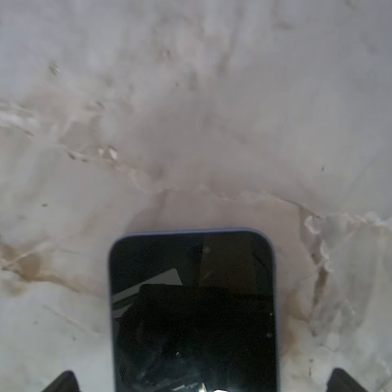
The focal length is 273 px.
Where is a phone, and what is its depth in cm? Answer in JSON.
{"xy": [193, 308], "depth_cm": 11.7}
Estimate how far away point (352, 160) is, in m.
0.120
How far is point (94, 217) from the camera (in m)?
0.128
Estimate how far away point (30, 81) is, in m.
0.129
